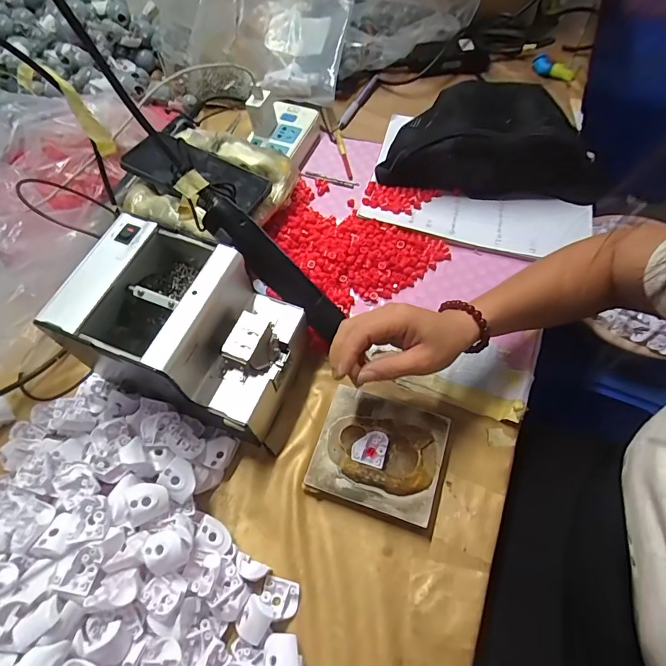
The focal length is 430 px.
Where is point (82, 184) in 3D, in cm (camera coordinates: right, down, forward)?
(-33.0, -19.6, 57.0)

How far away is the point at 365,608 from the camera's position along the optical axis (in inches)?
14.84

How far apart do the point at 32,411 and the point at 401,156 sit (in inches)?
21.23

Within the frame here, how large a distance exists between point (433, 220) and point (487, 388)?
24.6 centimetres

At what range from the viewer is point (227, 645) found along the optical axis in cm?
35.0

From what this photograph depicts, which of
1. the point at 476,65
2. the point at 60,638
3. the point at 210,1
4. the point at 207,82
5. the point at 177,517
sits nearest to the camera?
the point at 60,638

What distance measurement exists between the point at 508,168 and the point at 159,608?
0.660 meters

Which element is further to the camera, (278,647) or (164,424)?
(164,424)

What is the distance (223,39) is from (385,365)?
2.186ft

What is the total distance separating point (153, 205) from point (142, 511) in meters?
0.334

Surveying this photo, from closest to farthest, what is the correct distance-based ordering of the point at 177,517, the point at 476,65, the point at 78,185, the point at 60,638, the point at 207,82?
the point at 60,638 < the point at 177,517 < the point at 78,185 < the point at 207,82 < the point at 476,65

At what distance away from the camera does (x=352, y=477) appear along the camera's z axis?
0.400 metres

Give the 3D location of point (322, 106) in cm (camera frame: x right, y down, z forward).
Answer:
(-1.7, -36.7, 70.0)

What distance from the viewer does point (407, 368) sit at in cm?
34.8

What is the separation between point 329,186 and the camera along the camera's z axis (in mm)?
637

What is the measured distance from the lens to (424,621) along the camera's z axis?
369mm

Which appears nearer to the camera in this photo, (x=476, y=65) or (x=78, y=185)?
(x=78, y=185)

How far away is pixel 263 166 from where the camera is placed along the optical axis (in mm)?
550

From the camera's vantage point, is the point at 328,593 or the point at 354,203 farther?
the point at 354,203

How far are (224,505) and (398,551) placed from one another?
169 millimetres

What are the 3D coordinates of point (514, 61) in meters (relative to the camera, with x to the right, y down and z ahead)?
(0.352, -0.524, 0.836)

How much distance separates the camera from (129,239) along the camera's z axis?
38.5 centimetres

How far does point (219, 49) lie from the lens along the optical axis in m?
0.720
